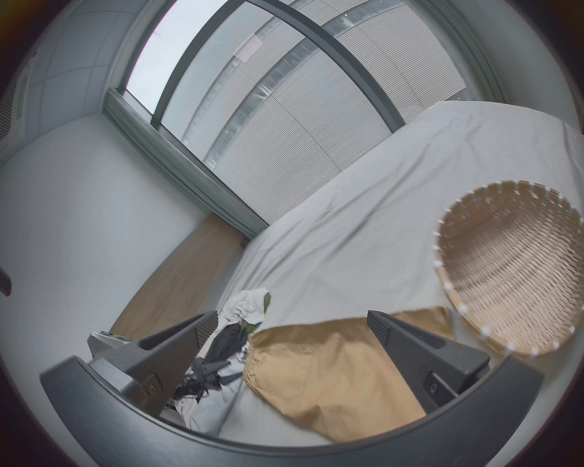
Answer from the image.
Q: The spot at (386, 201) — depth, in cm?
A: 45.8 centimetres
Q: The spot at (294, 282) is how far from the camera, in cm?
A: 54.5 centimetres
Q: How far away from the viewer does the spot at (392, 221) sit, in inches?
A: 15.2 inches
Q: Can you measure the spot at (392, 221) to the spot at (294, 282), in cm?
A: 37.2 centimetres
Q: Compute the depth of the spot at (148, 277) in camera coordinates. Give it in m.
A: 0.818 metres
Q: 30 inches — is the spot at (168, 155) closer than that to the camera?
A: No
